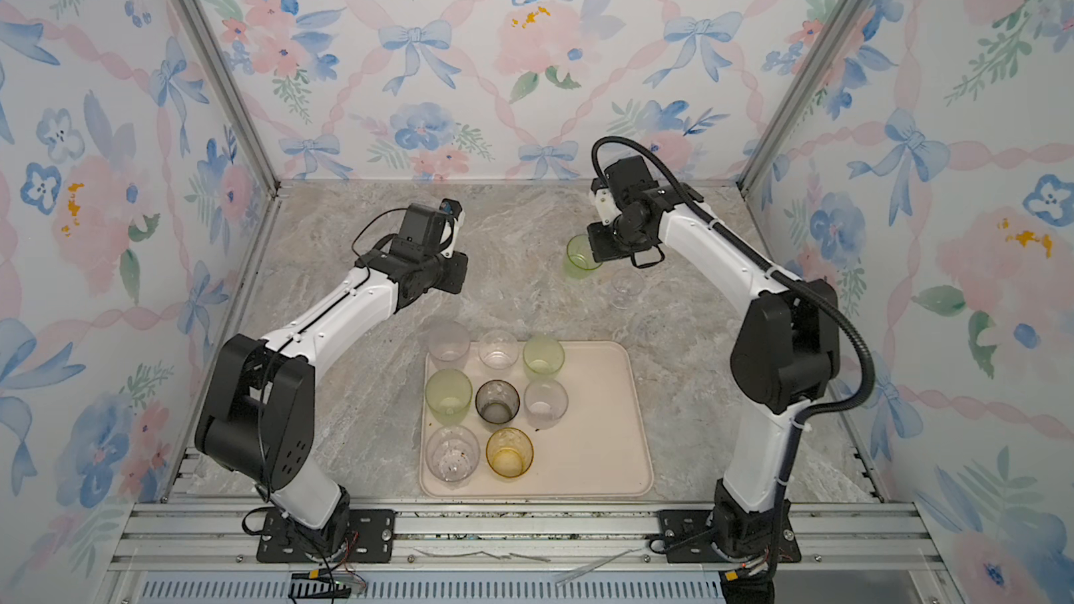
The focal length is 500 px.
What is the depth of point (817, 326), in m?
0.523
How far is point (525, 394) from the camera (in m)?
0.826
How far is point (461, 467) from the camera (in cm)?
81.5
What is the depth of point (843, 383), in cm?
95.4
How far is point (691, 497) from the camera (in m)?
0.799
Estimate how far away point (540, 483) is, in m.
0.808
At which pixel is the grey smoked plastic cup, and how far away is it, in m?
(497, 401), 0.878 m
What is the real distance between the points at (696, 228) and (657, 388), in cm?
40.7
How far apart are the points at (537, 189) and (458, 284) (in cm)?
50.3
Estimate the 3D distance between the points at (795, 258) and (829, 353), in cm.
65.9
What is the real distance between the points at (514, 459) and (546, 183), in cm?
68.9
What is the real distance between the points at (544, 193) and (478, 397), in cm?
58.3
